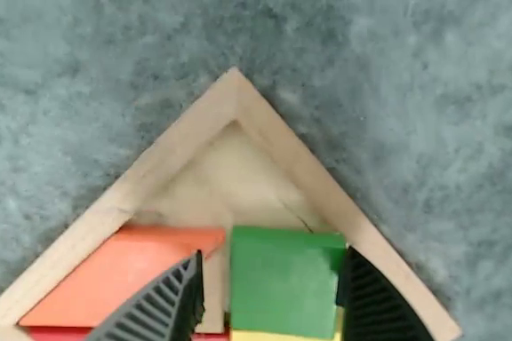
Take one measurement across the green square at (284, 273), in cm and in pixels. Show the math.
Actual size ≈ 3.5 cm
Edge pixels: (279, 332), (289, 230)
Size in the image = √((289 − 279)² + (332 − 230)²) = 102 px
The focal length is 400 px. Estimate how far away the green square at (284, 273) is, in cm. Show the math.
Distance = focal length × actual size / size in the image = 400 × 3.5 / 102 = 13.7 cm
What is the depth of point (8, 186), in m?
0.126
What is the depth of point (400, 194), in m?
0.131
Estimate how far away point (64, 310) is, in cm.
13.2
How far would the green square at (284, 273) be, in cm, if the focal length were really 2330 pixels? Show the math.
Distance = focal length × actual size / size in the image = 2330 × 3.5 / 102 = 80.0 cm
